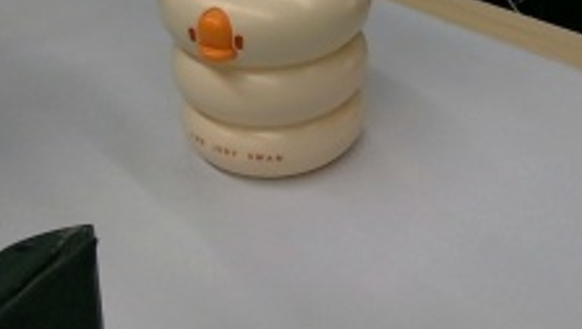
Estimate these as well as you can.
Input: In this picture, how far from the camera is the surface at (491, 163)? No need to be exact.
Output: 30 centimeters
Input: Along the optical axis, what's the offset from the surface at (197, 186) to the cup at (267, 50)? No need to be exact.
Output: -5 centimeters
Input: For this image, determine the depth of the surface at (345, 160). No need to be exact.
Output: 31 centimeters
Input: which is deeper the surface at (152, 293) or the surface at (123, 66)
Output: the surface at (123, 66)
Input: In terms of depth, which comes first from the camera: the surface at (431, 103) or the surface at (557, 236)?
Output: the surface at (557, 236)
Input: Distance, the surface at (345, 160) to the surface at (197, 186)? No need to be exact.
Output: 8 centimeters
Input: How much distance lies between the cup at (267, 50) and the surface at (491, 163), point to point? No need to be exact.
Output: 14 centimeters
